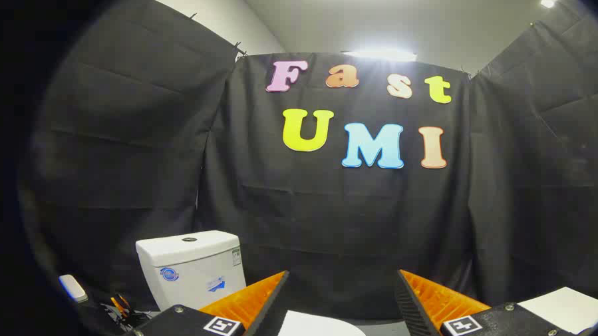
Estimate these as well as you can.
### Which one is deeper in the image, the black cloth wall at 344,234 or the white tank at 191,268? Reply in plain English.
Depth comparison of the white tank at 191,268 and the black cloth wall at 344,234: the farther is the black cloth wall.

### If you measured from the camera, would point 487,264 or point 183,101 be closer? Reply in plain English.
Of point 487,264 and point 183,101, the shallower in depth is point 487,264.

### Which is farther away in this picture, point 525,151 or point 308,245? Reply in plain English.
Of point 525,151 and point 308,245, the one with the larger depth is point 308,245.

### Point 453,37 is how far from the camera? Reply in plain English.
The estimated depth of point 453,37 from the camera is 1.521 m.

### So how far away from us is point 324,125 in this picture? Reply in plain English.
The photo places point 324,125 at a depth of 1.358 m.

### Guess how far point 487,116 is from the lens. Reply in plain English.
The estimated depth of point 487,116 from the camera is 0.897 m.

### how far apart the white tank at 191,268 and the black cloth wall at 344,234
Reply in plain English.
Taking depth into account, the white tank at 191,268 and the black cloth wall at 344,234 are 0.881 m apart.

